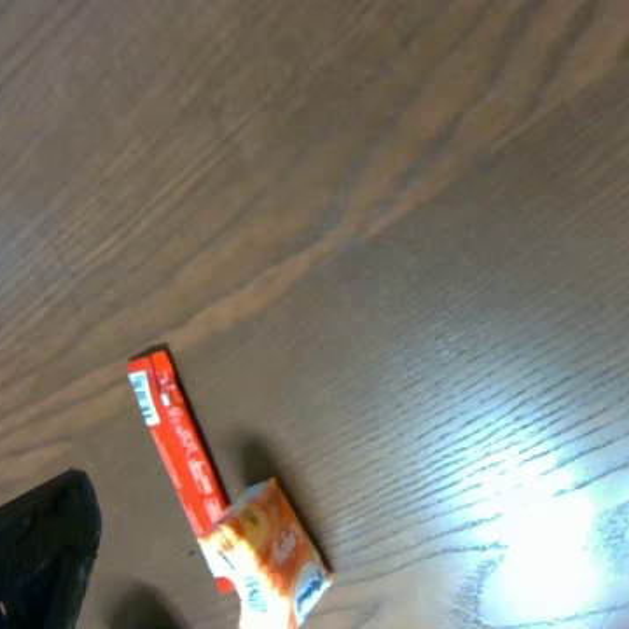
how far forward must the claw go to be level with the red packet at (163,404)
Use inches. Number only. 8.3
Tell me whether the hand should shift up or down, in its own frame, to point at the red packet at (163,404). down
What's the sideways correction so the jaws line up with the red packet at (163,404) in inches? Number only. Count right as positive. -5.0
